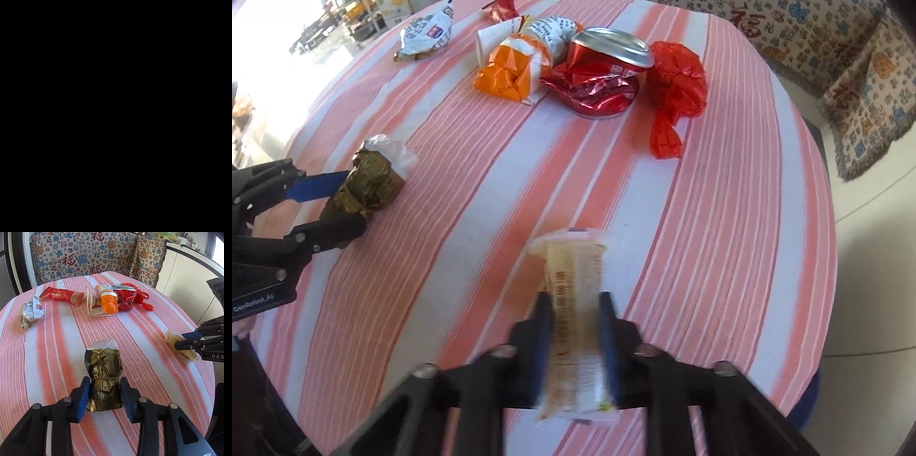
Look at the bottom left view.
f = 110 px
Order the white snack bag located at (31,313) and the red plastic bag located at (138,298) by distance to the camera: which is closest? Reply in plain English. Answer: Out of the white snack bag located at (31,313) and the red plastic bag located at (138,298), closest to the camera is the white snack bag.
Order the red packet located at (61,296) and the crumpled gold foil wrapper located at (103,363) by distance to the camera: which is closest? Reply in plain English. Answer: Out of the red packet located at (61,296) and the crumpled gold foil wrapper located at (103,363), closest to the camera is the crumpled gold foil wrapper.
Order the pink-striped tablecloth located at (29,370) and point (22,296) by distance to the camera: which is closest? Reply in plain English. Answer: Out of the pink-striped tablecloth located at (29,370) and point (22,296), closest to the camera is the pink-striped tablecloth located at (29,370).
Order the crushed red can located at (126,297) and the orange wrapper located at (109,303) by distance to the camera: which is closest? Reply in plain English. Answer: Out of the crushed red can located at (126,297) and the orange wrapper located at (109,303), closest to the camera is the orange wrapper.
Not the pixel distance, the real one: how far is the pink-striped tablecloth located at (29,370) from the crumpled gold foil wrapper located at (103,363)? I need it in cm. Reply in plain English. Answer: The distance of the pink-striped tablecloth located at (29,370) from the crumpled gold foil wrapper located at (103,363) is about 11.9 cm.
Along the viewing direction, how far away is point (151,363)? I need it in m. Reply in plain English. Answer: Point (151,363) lies at roughly 0.160 m from the camera.
